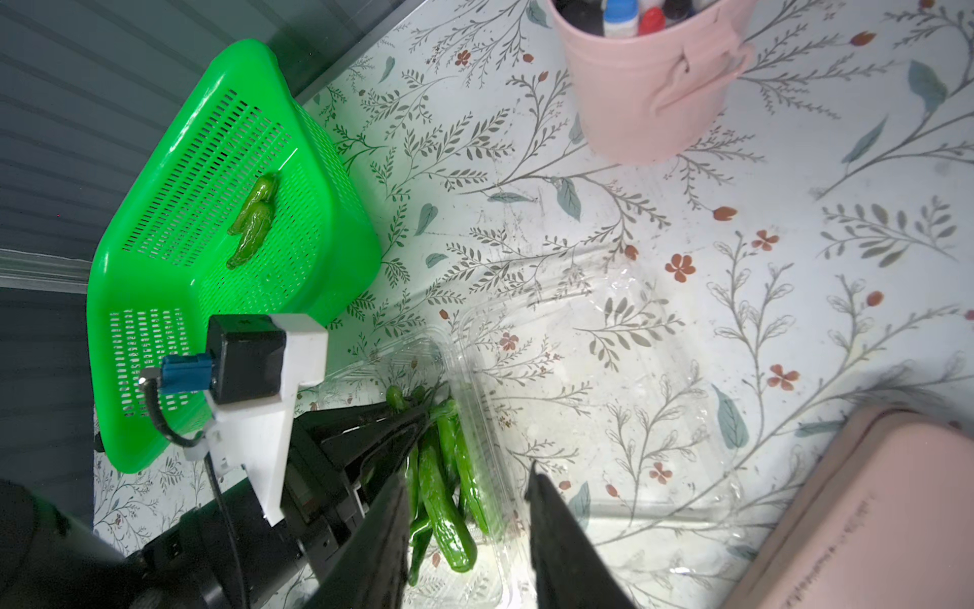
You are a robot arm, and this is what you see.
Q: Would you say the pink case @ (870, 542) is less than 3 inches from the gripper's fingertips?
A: nope
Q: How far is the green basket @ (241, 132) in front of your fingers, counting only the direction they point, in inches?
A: Still 13.9 inches.
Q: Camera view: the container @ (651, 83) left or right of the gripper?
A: Right, as far as I can tell.
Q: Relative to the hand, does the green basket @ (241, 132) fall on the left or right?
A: Left, that's it.
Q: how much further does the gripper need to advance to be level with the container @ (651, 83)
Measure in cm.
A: 13.3 centimeters or so.
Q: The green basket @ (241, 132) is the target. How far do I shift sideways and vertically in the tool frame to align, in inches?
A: Go 10.2 inches to the left and 2.9 inches up.
